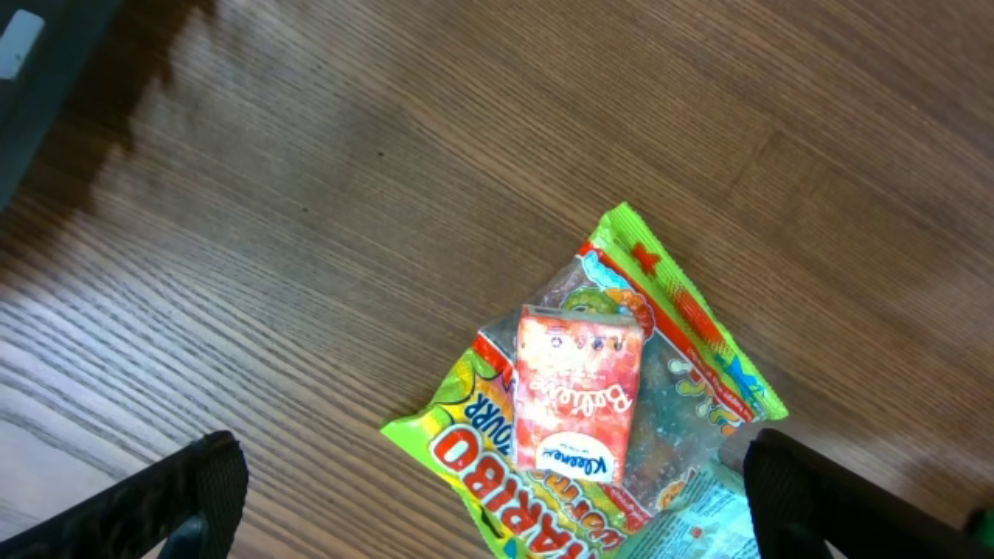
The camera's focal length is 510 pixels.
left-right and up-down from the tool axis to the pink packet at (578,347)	3.3 cm right and 4.4 cm down.
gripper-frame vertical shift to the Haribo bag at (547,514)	14.2 cm down.
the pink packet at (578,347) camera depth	20.7 cm.
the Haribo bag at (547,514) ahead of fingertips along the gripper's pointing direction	10.2 cm.
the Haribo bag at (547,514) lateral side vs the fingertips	Right.
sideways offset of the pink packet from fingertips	3.3 cm right.
